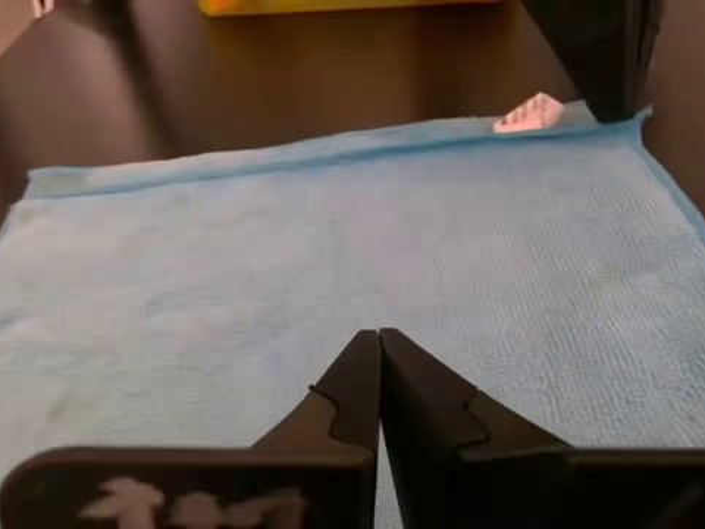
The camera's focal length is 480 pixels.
Input: What's the straight distance from the point at 680,72 over to the point at 106,479 in mm? A rough figure will do.
Output: Around 298 millimeters.
Input: Guess how far the point at 162,331 is from the lens. Answer in mm. A rough figure will do.
Output: Around 178 millimeters.
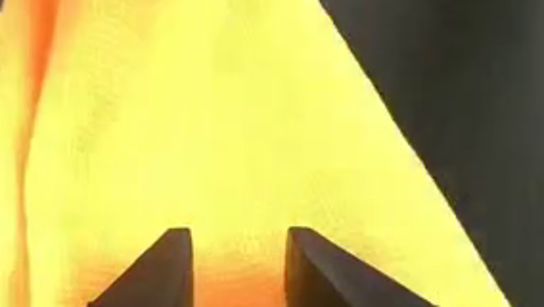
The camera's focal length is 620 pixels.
Input: What's the straight distance from the point at 437,50 over to the point at 364,271 in mm? A rough figure will do.
Output: Around 123 millimeters.
Input: Guess how far the point at 362,31 is from the lens. Answer in mm. A rough figure will do.
Output: Around 199 millimeters.
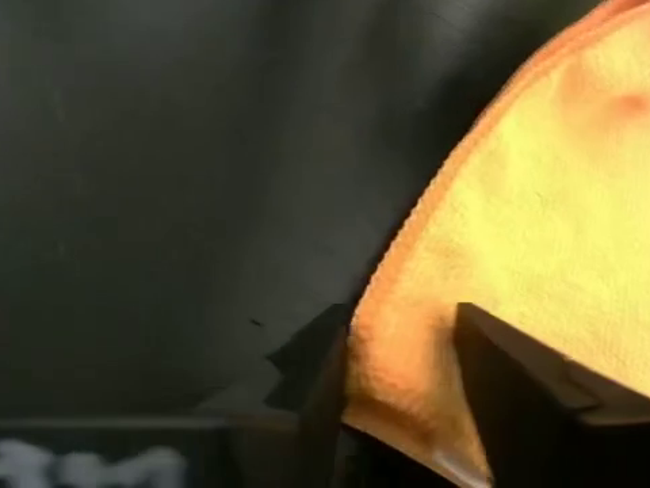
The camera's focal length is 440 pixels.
Input: What's the straight distance from the point at 547,228 over to the point at 297,132 in mm? A rough figure will do.
Output: Around 78 millimeters.
Input: Guess how far the point at 130,365 is from the lens. Answer in mm. A rough figure will do.
Output: Around 93 millimeters.
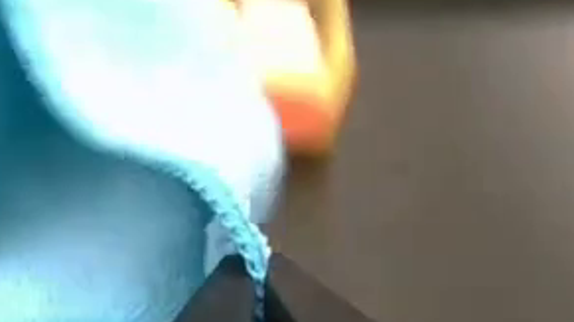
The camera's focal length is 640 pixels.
Input: What's the straight distance from the point at 557,151 over to the point at 342,249 in mm? A rough figure will do.
Output: Around 183 millimeters.
Input: Guess how far the point at 342,249 is from the lens. Answer in mm. A rough figure will do.
Output: Around 365 millimeters.
